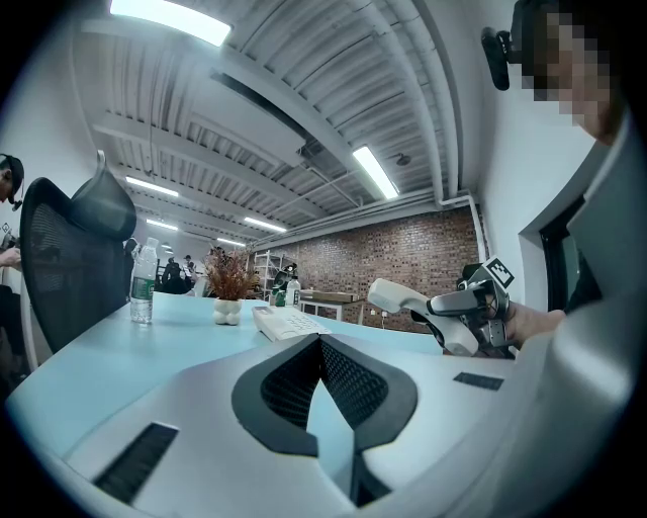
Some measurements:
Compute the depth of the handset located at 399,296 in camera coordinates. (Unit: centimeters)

21.7 cm

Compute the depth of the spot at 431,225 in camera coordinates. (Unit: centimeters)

275.8 cm

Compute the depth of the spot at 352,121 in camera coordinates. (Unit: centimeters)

161.0 cm

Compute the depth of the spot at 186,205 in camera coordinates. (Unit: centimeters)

314.6 cm

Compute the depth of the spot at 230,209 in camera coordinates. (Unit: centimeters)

338.7 cm

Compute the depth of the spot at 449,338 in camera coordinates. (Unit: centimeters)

18.7 cm

